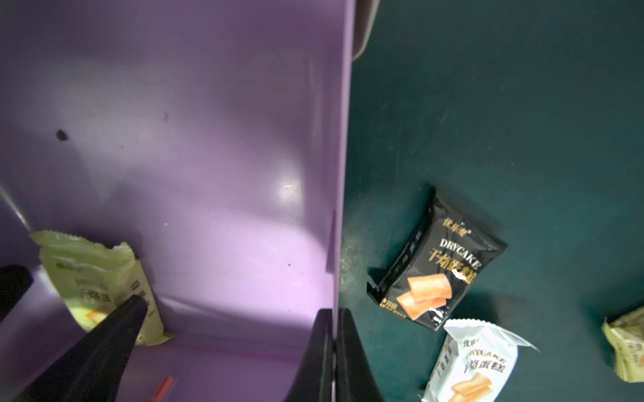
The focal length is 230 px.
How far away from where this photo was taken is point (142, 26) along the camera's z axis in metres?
0.110

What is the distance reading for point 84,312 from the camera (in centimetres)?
14.3

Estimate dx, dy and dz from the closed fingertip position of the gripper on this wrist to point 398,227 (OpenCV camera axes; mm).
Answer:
(46, -33, 49)

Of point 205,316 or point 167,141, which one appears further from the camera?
point 205,316

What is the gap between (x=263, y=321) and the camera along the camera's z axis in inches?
6.39

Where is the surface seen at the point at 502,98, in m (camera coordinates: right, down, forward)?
(0.096, -0.050, 0.123)

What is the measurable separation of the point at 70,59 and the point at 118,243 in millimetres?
100

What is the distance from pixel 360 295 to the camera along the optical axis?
0.525ft

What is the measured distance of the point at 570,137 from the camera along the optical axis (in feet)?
0.415

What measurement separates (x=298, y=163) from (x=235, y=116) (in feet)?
0.136

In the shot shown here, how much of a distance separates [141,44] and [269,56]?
0.210ft

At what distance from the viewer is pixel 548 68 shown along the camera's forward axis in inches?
4.64

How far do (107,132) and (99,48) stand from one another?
0.039 meters

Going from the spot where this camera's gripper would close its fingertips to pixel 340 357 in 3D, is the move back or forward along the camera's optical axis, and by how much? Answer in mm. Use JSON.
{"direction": "back", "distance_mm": 25}

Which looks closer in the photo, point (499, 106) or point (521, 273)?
point (499, 106)

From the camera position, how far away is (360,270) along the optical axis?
0.154 meters

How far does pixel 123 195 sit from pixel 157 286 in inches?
2.42

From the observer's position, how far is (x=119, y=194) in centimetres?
13.7

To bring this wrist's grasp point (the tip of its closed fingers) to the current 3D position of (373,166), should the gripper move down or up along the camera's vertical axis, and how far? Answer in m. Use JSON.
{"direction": "up", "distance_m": 0.068}

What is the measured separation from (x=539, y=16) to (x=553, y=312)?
0.174m

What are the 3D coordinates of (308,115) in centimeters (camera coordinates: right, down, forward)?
(-0.9, -4.2, 12.3)

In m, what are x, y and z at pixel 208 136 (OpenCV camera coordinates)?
(-0.065, -0.032, 0.125)

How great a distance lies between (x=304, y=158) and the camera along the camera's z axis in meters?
0.130

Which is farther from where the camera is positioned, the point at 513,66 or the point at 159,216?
the point at 159,216

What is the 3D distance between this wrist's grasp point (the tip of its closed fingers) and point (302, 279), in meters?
0.059
